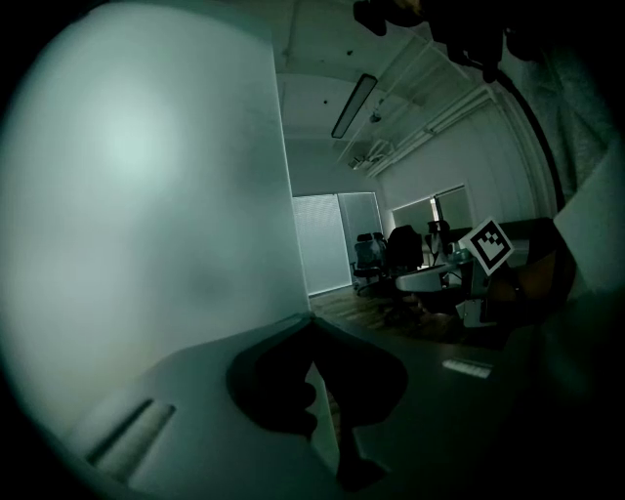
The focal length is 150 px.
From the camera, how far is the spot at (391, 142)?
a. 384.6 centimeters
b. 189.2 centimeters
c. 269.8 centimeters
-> c
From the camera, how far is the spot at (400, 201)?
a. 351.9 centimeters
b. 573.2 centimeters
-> a
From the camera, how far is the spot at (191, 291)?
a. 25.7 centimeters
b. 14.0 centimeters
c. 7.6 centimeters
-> b
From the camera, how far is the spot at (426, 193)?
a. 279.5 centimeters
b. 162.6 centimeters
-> a
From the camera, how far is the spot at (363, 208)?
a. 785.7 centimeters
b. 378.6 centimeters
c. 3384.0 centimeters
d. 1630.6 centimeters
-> b
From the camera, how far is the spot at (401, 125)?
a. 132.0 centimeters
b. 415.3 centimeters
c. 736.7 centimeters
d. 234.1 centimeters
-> d
